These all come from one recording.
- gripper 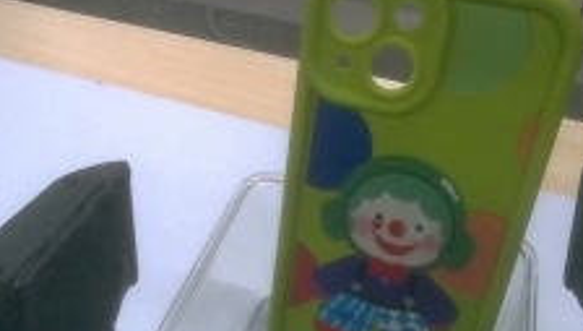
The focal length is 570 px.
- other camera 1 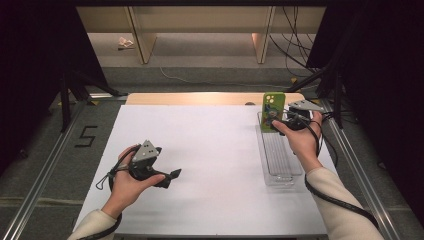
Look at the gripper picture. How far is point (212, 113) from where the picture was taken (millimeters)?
343
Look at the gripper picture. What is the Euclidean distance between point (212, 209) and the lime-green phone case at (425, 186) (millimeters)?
142
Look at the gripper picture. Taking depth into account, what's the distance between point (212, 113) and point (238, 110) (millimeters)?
34
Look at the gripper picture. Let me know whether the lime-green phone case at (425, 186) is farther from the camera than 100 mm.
Yes
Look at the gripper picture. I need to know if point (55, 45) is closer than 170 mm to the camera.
No
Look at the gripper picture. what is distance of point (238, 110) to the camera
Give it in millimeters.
374
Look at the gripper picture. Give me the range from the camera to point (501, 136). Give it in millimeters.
161
